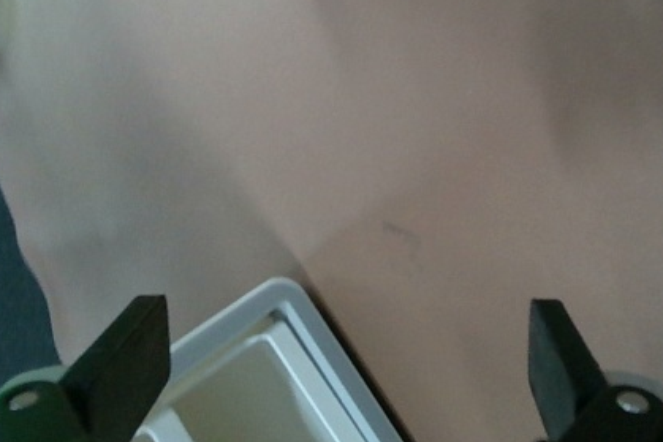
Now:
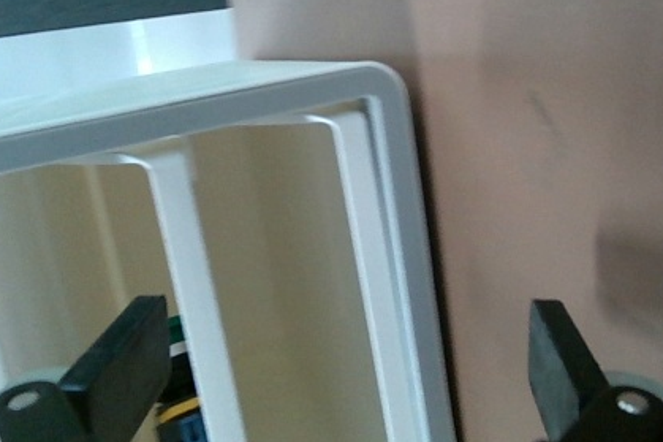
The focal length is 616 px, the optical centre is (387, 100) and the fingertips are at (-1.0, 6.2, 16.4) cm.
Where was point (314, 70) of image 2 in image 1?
[227, 310]
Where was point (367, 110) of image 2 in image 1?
[282, 314]
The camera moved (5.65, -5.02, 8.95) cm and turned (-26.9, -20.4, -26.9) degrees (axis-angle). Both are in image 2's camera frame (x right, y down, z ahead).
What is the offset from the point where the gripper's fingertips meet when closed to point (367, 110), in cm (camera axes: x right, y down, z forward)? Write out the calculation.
In image 1: (282, 314)
Lens distortion: small
Without the rotation = (282, 314) rotated by (26.9, 20.4, 26.9) degrees = (484, 7)
Shift in x = 484 − 367 = 117 px
Pixels from centre = 484 − 387 = 97 px
Depth = (focal length × move right − pixels from centre × move ahead) / shift = (616 × 5.65 − 97 × 8.95) / 117 = (3480.4 − 868.15) / 117 = 2612.25 / 117 = 22.3 cm
Right of the camera = (x − centre x) × depth / focal length = (367 − 387) × 22.3 / 616 = -0.7 cm
Down from the camera = (y − centre y) × depth / focal length = (110 − 100) × 22.3 / 616 = 0.4 cm
Offset = (right, down, depth) − fingertips = (-0.7, 0.4, 22.3) − (-1.0, 6.2, 16.4) = (0.3, -5.8, 5.9) cm
Between the fingers? no
